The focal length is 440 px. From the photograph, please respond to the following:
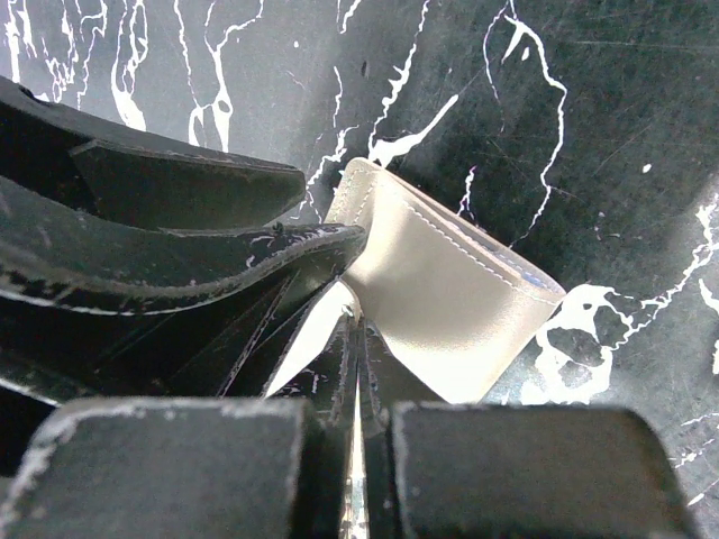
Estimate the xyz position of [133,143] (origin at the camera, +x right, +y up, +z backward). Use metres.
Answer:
(-0.056, 0.032, -0.106)

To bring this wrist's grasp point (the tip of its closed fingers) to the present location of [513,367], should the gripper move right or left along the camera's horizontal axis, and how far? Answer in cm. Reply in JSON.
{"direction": "right", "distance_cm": 5.3}

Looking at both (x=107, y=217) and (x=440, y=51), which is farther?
(x=440, y=51)

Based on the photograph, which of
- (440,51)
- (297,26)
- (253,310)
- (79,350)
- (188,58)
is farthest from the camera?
(188,58)

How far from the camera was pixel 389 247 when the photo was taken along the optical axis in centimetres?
14.7

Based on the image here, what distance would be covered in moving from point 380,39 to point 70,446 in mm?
140

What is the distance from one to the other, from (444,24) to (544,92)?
1.40 inches

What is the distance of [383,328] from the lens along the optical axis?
15.6cm

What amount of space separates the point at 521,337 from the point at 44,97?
277 millimetres

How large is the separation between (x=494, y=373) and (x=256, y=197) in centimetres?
9.7

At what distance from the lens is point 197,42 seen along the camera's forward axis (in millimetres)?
176

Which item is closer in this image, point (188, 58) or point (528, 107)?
point (528, 107)

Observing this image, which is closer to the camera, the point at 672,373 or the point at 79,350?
the point at 79,350

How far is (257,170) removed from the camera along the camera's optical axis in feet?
0.448

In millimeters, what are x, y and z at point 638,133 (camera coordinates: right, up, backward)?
(71, 36, -112)

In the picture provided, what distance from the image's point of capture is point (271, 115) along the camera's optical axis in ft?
0.553

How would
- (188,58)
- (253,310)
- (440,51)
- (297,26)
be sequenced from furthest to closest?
(188,58) > (297,26) > (440,51) > (253,310)

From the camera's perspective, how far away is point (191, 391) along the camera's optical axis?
102 millimetres

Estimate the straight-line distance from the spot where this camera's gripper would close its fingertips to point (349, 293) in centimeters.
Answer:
1.5

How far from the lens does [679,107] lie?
0.106m

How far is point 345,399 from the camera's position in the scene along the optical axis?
0.269 feet

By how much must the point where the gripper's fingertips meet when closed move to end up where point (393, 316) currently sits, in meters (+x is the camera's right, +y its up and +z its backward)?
(0.012, 0.005, -0.003)

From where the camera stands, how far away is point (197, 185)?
123 mm

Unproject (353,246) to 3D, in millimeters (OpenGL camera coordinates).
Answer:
(-3, 9, -138)

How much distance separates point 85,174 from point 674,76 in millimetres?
141

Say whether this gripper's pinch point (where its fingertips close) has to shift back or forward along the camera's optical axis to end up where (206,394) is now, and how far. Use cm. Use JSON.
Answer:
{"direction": "back", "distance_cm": 4.6}

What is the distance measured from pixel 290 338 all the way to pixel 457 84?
0.091 m
